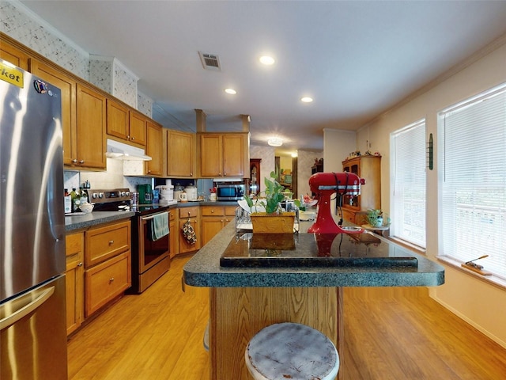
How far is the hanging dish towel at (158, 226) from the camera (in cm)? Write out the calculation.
Opposite edges: (158, 213), (159, 239)
Real size ≈ 31.6 cm
Apparent size = sqrt((159 - 158)^2 + (239 - 213)^2) = 26 px
Focal length ≈ 230 px
Depth = focal length * real size / apparent size = 230 * 31.6 / 26 = 279.5 cm
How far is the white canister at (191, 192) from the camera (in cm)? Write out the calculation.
Opposite edges: (190, 185), (190, 201)
Real size ≈ 28.4 cm
Apparent size = 201 - 185 = 16 px
Depth = focal length * real size / apparent size = 230 * 28.4 / 16 = 408.2 cm
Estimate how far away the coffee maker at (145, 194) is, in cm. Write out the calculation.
Opposite edges: (144, 184), (144, 204)
Real size ≈ 30.6 cm
Apparent size = 204 - 184 = 20 px
Depth = focal length * real size / apparent size = 230 * 30.6 / 20 = 351.9 cm
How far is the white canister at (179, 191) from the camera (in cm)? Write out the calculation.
Opposite edges: (179, 183), (176, 200)
Real size ≈ 30.8 cm
Apparent size = sqrt((179 - 176)^2 + (200 - 183)^2) = 17 px
Depth = focal length * real size / apparent size = 230 * 30.8 / 17 = 416.7 cm
